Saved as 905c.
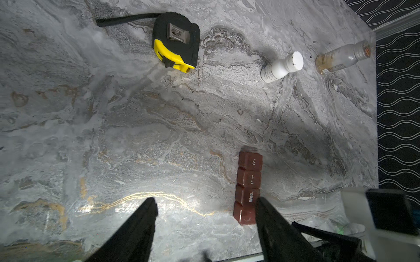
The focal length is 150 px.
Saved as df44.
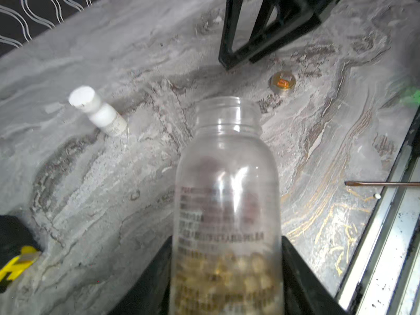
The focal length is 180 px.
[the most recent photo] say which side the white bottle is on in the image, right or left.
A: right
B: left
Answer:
B: left
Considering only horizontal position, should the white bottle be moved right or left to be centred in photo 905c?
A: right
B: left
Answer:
B: left
